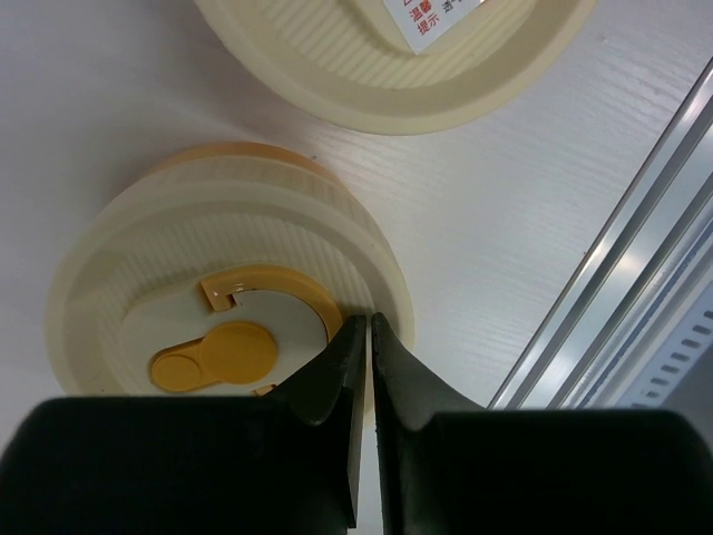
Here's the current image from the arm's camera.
camera to the round yellow-orange plastic pot at <145, 256> distance pls
Measure in mm. 122 mm
Quick one: depth of the small printed sticker at <429, 20> (mm)? 109 mm
Roughly how far is the point at <339, 233> from the small printed sticker at <429, 20> in the actual scene (mm)? 60 mm
Tell me the distance between the point at <237, 156> and the round yellow-orange plastic pot at <145, 256>. Measure in mm. 39 mm
